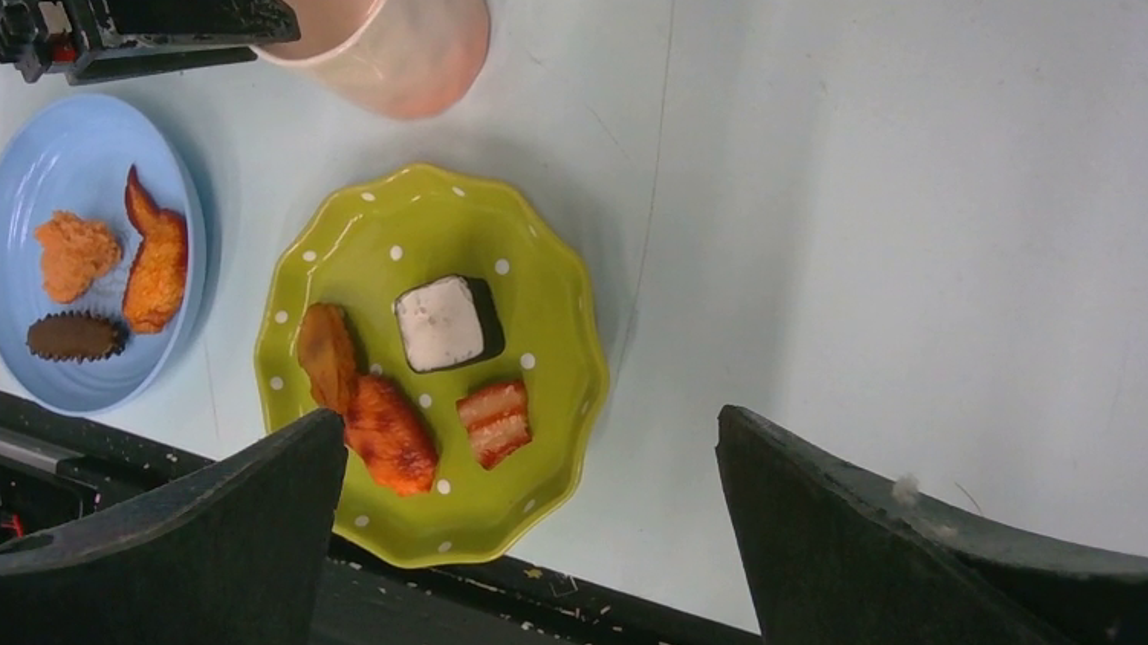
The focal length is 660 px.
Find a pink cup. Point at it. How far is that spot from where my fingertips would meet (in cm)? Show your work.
Where the fingertips would meet: pixel (530, 422), depth ~ 14.9 cm
Pink cup: pixel (390, 46), depth ~ 26.7 cm
Ahead = object depth - fingertip depth = 26.7 - 14.9 = 11.8 cm
Right of the fingertips ~ -5.7 cm
Down from the fingertips ~ -13.9 cm
Total distance = sqrt(ahead**2 + right**2 + down**2) = sqrt(11.8**2 + (-5.7)**2 + (-13.9)**2) = 19.1 cm
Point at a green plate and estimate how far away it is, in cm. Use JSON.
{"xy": [421, 225], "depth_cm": 33.2}
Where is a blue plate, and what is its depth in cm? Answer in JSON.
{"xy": [87, 138], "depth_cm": 42.0}
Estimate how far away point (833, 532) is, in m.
0.09
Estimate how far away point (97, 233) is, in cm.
39.5
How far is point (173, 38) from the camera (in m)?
0.23
